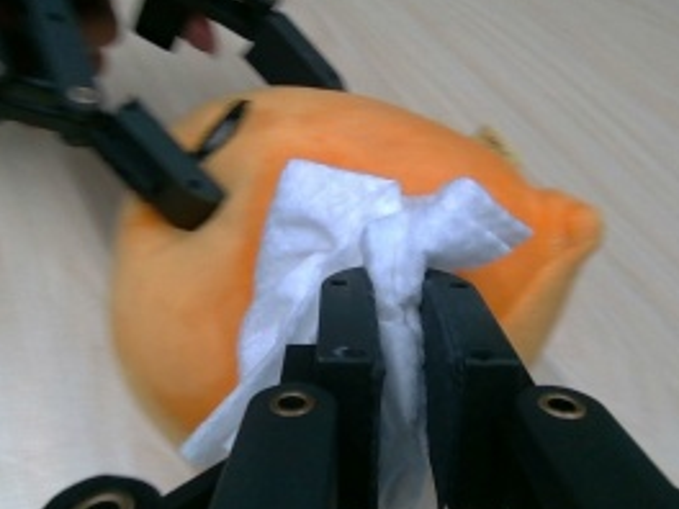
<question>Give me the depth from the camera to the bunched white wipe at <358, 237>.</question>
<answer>4.2 inches</answer>
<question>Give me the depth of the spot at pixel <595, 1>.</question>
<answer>16.3 inches</answer>
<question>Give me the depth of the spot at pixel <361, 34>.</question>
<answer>13.7 inches</answer>
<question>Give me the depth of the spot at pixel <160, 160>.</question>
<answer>5.8 inches</answer>
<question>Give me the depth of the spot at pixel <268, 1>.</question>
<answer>7.6 inches</answer>
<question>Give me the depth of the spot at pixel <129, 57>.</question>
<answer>12.2 inches</answer>
